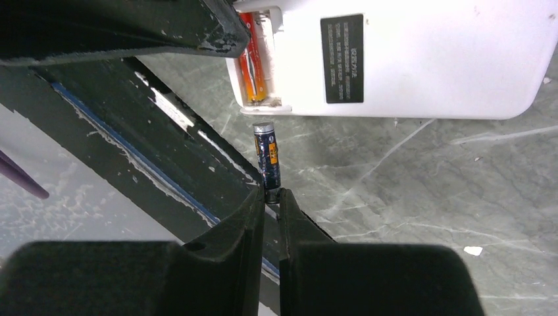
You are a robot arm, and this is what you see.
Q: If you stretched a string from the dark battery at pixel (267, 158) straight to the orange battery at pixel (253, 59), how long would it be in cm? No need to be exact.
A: 5 centimeters
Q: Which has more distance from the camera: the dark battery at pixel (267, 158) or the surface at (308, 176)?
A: the surface at (308, 176)
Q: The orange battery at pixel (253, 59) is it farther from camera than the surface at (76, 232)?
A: no
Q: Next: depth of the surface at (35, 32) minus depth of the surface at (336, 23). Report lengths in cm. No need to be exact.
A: -4 centimeters
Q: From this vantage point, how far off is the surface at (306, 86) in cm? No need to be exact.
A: 13 centimeters
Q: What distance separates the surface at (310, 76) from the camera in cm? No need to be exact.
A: 13 centimeters
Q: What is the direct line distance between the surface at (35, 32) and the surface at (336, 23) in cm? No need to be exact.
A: 10 centimeters
